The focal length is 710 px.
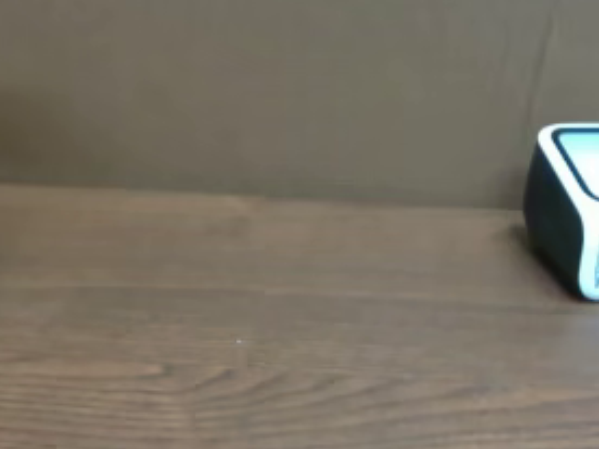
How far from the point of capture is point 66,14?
23.26 inches

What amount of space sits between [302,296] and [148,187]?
9.34 inches

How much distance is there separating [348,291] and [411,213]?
14.9 cm

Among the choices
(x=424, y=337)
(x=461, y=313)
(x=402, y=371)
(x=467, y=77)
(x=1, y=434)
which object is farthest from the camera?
(x=467, y=77)

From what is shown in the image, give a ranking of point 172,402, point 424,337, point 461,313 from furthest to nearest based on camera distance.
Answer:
point 461,313 > point 424,337 > point 172,402

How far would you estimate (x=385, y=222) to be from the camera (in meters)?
0.59

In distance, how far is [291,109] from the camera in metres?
0.61

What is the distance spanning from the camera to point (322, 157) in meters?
0.63

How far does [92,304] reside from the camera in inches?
17.94

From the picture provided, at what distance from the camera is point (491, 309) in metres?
0.47

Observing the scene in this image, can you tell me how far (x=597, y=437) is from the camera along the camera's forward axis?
36.2 cm

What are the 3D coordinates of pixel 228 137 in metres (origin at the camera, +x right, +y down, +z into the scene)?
(-0.062, -0.075, 0.626)

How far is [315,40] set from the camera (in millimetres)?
588

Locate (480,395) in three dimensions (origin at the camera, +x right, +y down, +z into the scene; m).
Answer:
(0.101, 0.096, 0.389)

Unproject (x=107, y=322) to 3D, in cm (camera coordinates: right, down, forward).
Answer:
(-12.2, 6.2, 43.8)

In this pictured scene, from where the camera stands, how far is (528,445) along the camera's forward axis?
354 mm

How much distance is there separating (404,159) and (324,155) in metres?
0.07

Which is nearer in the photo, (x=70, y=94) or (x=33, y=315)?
(x=33, y=315)

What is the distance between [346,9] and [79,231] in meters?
0.27

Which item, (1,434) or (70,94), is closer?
(1,434)

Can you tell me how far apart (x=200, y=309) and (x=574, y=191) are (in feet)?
0.86

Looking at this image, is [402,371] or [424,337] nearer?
[402,371]

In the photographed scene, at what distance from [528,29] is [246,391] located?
373 mm
